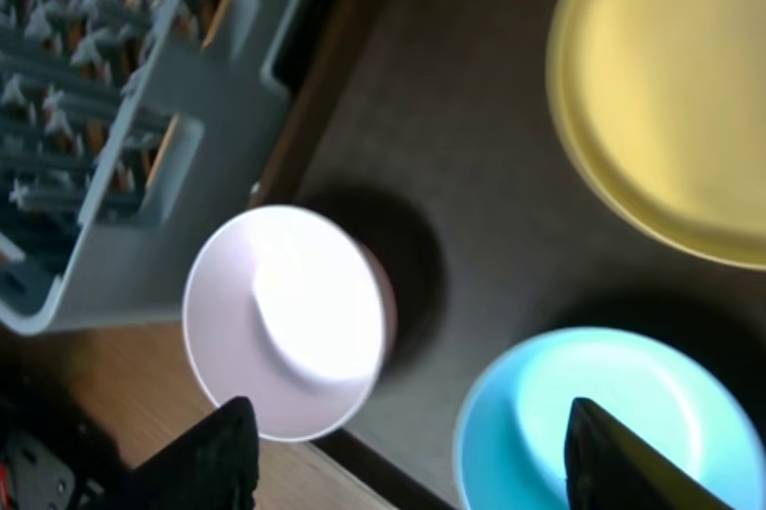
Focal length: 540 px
Does the yellow plate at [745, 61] lie left or right of the jaws?
[A] right
[B] left
=> [A] right
if the hand moves 37 cm straight ahead, does it still fall short of the yellow plate
[A] No
[B] Yes
=> [A] No
In the wrist image, what vertical offset does the yellow plate have from the end effector's pointing axis?
[A] 4.8 cm down
[B] 4.8 cm up
=> [B] 4.8 cm up
